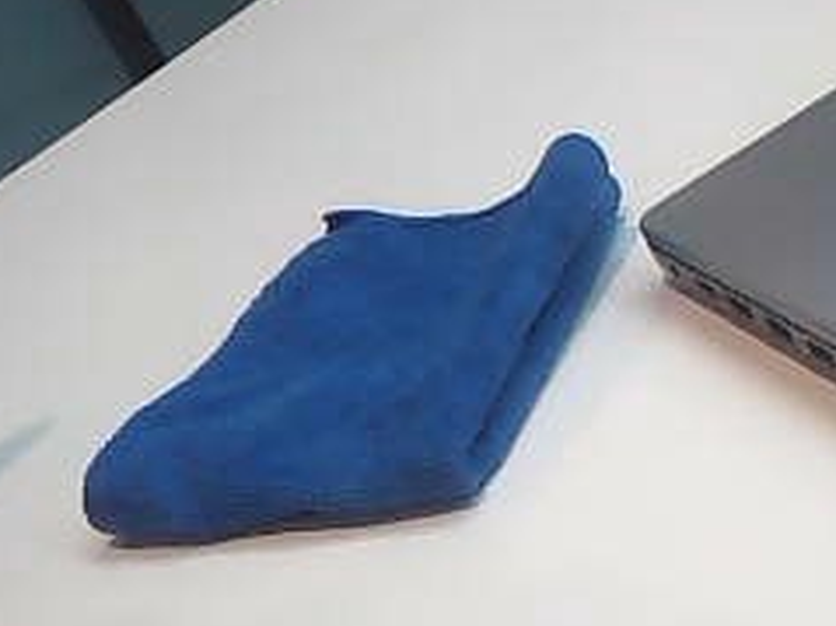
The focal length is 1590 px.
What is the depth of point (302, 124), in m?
0.79
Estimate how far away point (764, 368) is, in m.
0.42
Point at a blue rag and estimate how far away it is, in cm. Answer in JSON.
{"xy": [369, 393], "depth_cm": 46.1}
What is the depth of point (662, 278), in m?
0.49
